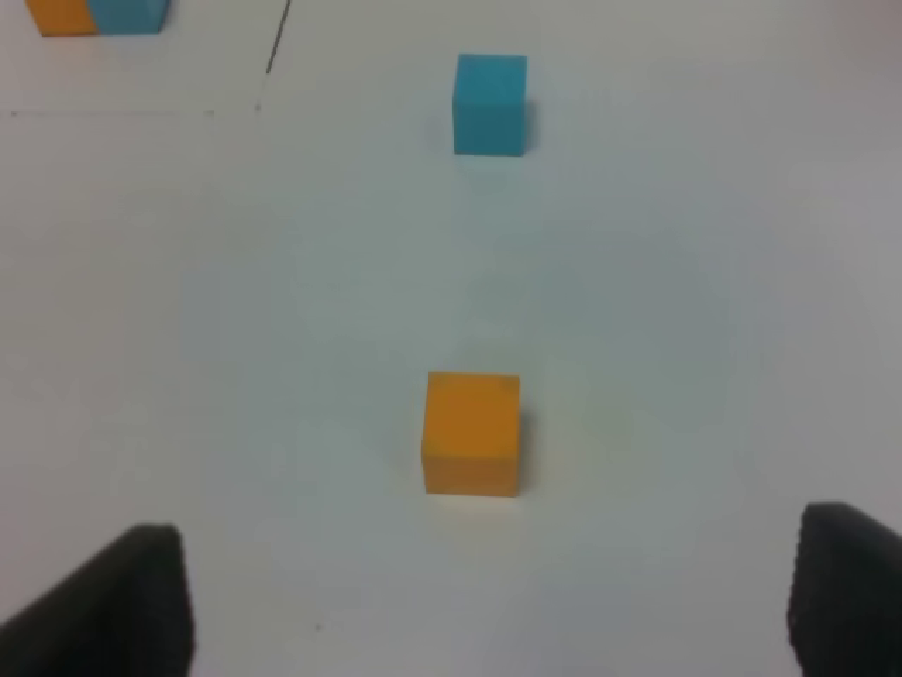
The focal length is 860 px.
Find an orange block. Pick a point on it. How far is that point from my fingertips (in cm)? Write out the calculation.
Where the fingertips would meet: pixel (471, 553), depth ≈ 12.0 cm
Orange block: pixel (471, 426), depth ≈ 35.8 cm
Forward = object depth − fingertip depth = 35.8 − 12.0 = 23.8 cm
Right of the fingertips ≈ 0.5 cm
Down from the fingertips ≈ 0.6 cm
Distance = √(forward² + right² + down²) = √(23.8² + 0.5² + 0.6²) = 23.8 cm
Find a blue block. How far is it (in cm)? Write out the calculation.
Location: (489, 88)
Edge pixels: (488, 155), (491, 56)
Apparent span = √((491 − 488)² + (155 − 56)²) = 99 px
Physical span ≈ 5.5 cm
Depth = focal length × physical span ÷ apparent span = 860 × 5.5 ÷ 99 = 47.8 cm
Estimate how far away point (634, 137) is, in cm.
51.7
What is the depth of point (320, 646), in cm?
34.5
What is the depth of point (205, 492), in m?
0.39
